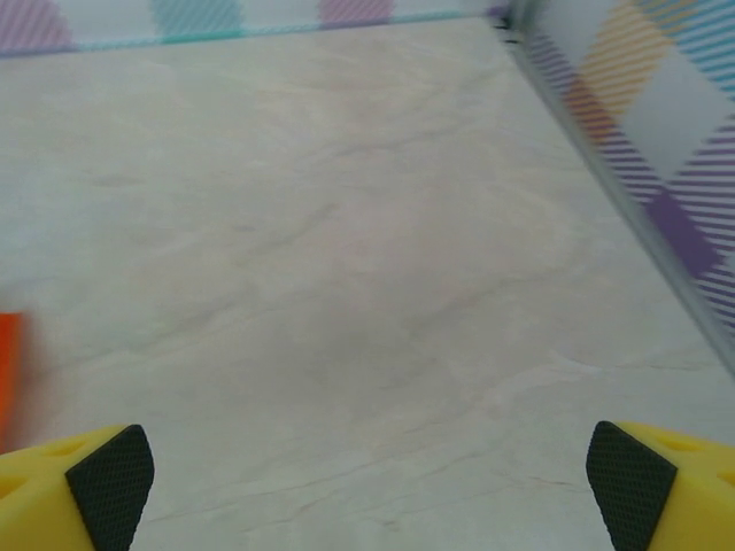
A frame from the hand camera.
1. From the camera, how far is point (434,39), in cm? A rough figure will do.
50 cm.
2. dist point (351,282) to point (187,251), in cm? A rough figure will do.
12 cm.
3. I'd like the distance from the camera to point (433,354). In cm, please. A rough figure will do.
31 cm.
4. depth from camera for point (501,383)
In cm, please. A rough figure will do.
30 cm.
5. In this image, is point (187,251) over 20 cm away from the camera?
Yes.
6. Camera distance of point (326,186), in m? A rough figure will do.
0.38 m.
